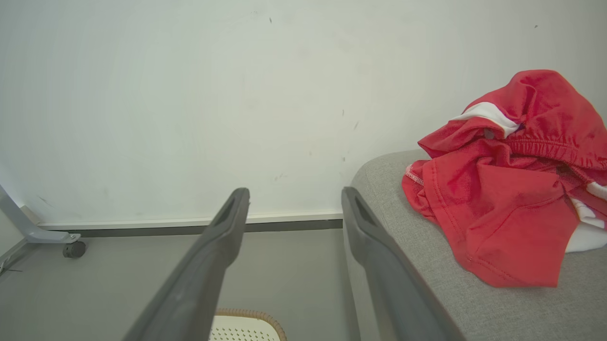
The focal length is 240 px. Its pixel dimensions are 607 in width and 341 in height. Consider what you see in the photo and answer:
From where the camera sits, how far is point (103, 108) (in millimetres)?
595

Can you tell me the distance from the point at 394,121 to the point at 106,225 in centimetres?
99.1

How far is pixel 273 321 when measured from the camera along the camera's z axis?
1.241 ft

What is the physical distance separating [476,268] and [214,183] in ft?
2.134

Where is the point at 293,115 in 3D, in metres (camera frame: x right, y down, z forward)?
(-0.026, -0.136, 0.588)

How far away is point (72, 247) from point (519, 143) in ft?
3.744

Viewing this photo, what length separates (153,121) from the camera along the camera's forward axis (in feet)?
1.991

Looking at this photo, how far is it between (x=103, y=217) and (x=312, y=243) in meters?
0.739

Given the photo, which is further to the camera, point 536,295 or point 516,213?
point 516,213

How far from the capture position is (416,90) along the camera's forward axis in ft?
1.796

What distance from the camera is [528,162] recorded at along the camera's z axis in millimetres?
237

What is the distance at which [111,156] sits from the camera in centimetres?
66.0

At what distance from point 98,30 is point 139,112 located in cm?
19.1

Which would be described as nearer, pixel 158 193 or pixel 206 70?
pixel 206 70

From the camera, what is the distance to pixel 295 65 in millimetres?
535

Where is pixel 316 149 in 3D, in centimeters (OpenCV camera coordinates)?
(3.4, -5.7, 62.6)

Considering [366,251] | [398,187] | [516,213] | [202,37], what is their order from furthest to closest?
1. [202,37]
2. [398,187]
3. [516,213]
4. [366,251]

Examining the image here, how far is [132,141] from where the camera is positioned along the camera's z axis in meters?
0.635

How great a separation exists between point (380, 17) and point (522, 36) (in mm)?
314

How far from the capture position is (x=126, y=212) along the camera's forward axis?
2.471 feet

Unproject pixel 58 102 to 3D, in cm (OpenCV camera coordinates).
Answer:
(-65.7, -18.4, 59.1)

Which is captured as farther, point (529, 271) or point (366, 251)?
point (529, 271)

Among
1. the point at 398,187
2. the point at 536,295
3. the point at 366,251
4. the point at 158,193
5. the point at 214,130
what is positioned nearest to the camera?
the point at 366,251
